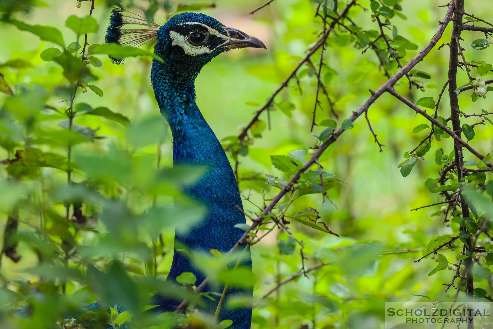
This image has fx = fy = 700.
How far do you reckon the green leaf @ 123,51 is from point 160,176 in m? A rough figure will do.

0.10

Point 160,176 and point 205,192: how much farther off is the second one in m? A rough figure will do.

0.26

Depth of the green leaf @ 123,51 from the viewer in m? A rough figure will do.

0.50

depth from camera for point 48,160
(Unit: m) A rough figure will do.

0.60

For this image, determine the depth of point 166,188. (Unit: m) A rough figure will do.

0.47

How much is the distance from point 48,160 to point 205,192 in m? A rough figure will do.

0.18

